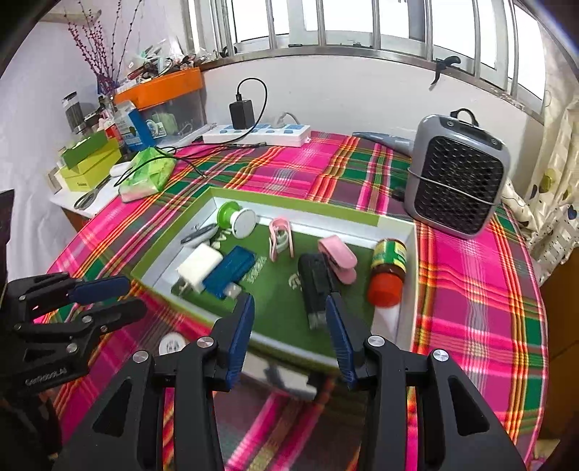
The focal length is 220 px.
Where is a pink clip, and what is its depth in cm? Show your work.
Location: (342, 259)
Edge pixels: (326, 237), (355, 280)
Size in the image = sqrt((355 - 326)**2 + (280 - 237)**2) = 52 px
Actual size ~ 4.6 cm
Distance from the camera = focal length * actual size / size in the image = 220 * 4.6 / 52 = 19.5 cm
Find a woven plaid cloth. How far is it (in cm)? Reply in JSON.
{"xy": [459, 296], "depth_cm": 16.5}
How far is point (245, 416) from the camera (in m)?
0.121
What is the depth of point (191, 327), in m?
0.172
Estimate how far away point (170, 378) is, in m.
0.062
